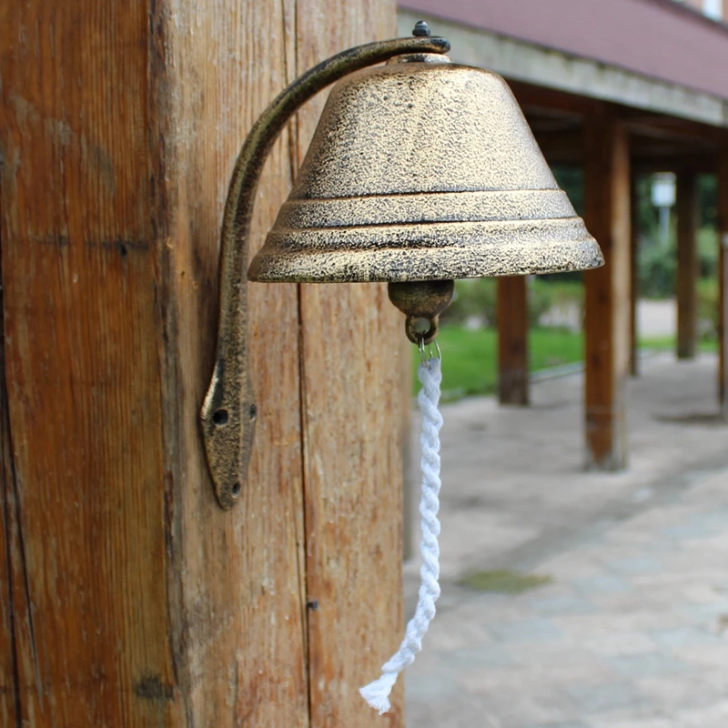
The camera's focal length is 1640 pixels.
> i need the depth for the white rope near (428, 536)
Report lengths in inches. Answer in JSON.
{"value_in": 25.6}
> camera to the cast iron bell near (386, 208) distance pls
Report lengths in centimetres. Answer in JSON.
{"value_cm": 63.7}
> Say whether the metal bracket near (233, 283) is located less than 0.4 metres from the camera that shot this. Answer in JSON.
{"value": false}
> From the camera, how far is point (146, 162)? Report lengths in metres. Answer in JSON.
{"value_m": 0.658}
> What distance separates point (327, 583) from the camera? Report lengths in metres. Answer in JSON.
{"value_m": 0.760}
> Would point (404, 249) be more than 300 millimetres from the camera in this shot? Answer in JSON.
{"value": true}
